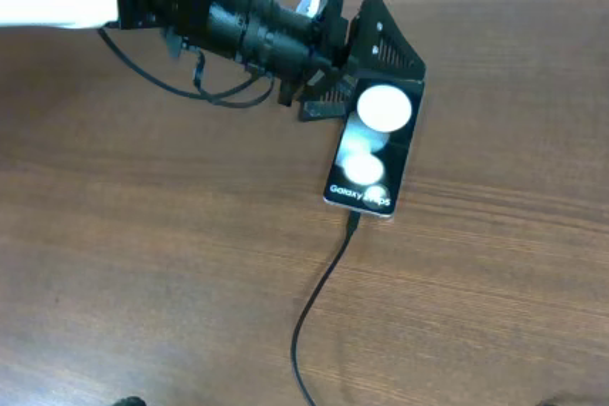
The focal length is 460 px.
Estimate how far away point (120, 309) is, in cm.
48.9
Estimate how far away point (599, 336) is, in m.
0.365
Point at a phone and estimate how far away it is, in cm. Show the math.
Location: (374, 141)
Opposite edges: (342, 135), (408, 151)
Span in pixels = √((408 − 342)² + (151 − 135)²) = 68 px
Physical span ≈ 7.4 cm
Depth = focal length × physical span ÷ span in pixels = 460 × 7.4 ÷ 68 = 50.1 cm
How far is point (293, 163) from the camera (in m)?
0.503
